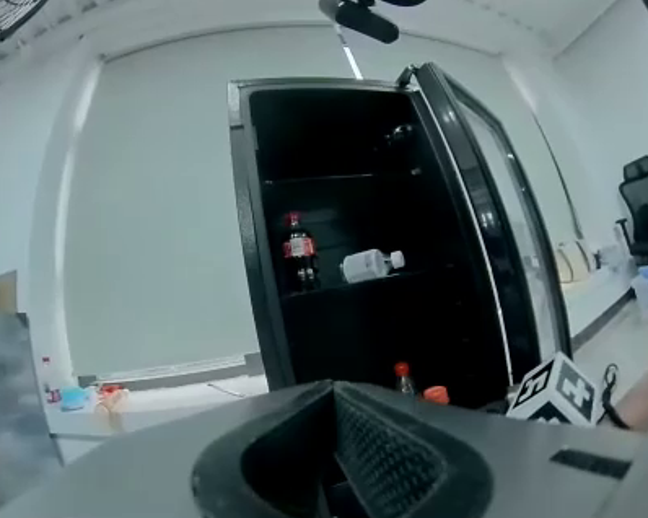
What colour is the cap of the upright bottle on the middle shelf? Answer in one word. Red
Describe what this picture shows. A gripper faces an open black cabinet-style fridge with a few bottles inside, in a white room with a pale blind behind it.
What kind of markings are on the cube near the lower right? Black-and-white marker patterns
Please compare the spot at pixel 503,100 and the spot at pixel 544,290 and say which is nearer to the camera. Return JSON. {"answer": "spot at pixel 544,290"}
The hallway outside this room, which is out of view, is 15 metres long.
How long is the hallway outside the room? The hallway is 15 metres long.
